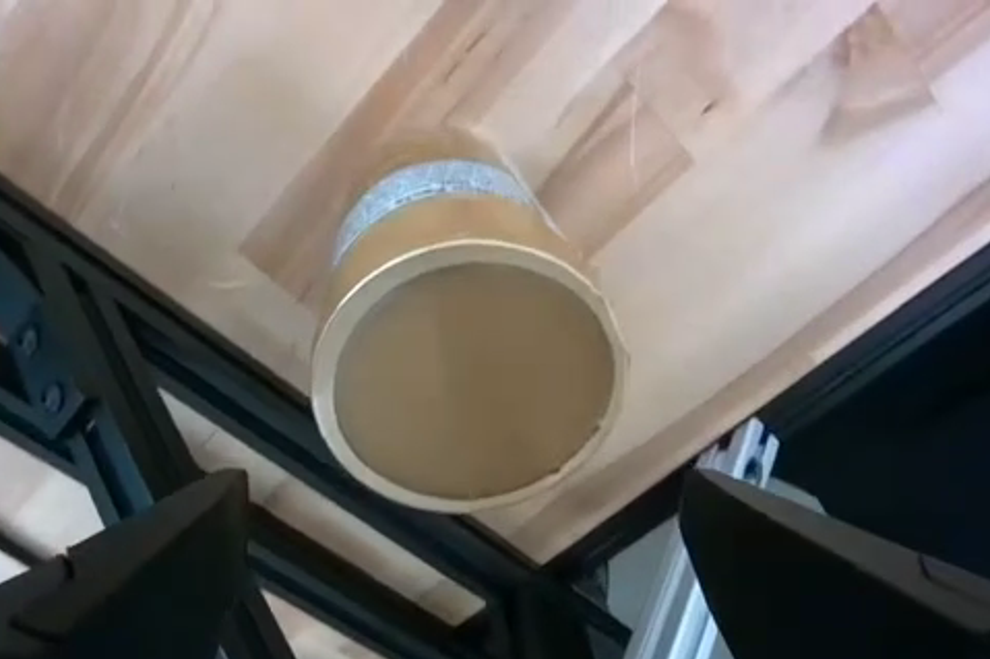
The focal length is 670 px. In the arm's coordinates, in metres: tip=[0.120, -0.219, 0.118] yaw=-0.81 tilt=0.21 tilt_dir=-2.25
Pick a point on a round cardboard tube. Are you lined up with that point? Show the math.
Round cardboard tube: at (461, 321)
Where the gripper would land: (460, 426)
Error right in the image ≈ -0.001 m
Error up in the image ≈ 0.021 m
Image right, in the arm's axes = (cos(yaw), sin(yaw)) = (cos(-0.81), sin(-0.81)) = (0.689, -0.724)
Image up, in the arm's axes = (-sin(yaw), cos(yaw)) = (0.724, 0.689)
Move = error right × image right + error up × image up = -0.001 × (0.689, -0.724) + 0.021 × (0.724, 0.689) = (0.015, 0.015) m
Goal = tip + move = (0.120, -0.219) + (0.015, 0.015) = (0.135, -0.204) m
Distance to move = √(0.015² + 0.015²) = 0.021 m
Lined up (within 0.02 m)? 0.021 ≥ 0.02, so no
